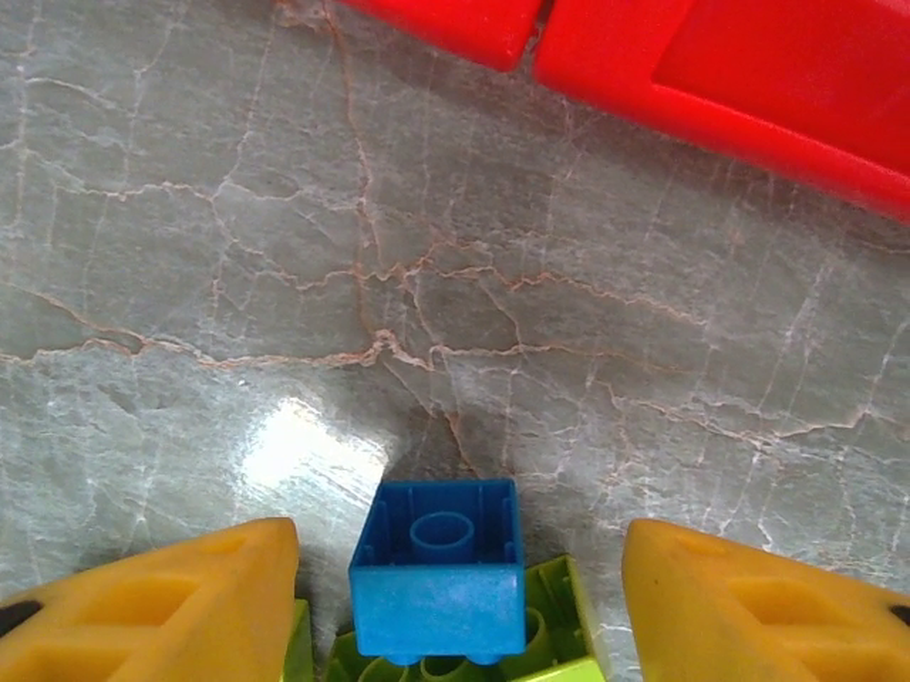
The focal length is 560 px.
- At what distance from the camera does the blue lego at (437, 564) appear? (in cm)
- 9.9 cm, roughly.
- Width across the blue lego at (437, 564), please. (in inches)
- That'd be about 1.2 in.
